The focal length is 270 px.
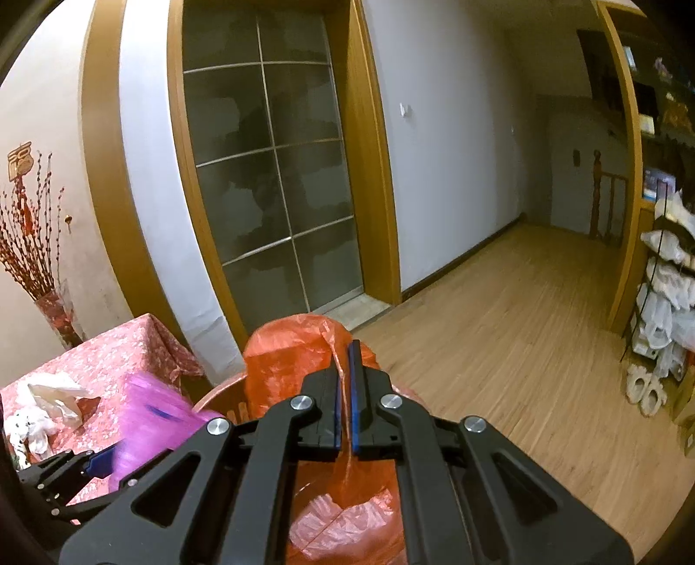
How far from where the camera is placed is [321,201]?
151.7 centimetres

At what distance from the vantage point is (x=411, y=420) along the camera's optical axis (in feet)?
0.222

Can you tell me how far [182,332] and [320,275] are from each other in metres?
0.921

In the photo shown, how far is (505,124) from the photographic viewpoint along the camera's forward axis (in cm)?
215.8

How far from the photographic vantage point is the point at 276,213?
4.504 feet

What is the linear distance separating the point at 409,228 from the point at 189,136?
1323 mm

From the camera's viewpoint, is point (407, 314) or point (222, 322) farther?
point (407, 314)

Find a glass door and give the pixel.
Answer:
(269, 195)

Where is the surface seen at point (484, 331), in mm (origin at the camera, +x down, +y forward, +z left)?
(275, 1372, -793)

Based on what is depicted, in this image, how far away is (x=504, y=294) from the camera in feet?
5.476

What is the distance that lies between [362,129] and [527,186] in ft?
9.542

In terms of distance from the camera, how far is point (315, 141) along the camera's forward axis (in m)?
1.365

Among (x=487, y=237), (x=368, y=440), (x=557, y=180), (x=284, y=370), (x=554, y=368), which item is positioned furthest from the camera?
(x=557, y=180)

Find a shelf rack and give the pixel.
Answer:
(664, 279)

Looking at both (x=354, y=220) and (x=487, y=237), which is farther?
(x=487, y=237)

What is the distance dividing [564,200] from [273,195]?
4074 millimetres

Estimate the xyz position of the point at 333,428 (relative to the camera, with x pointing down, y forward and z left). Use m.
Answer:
(0.042, 0.070, 0.004)

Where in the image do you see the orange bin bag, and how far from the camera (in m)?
(287, 365), 0.132 m

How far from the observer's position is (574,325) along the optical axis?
1.211m

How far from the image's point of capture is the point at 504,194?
2.433 metres
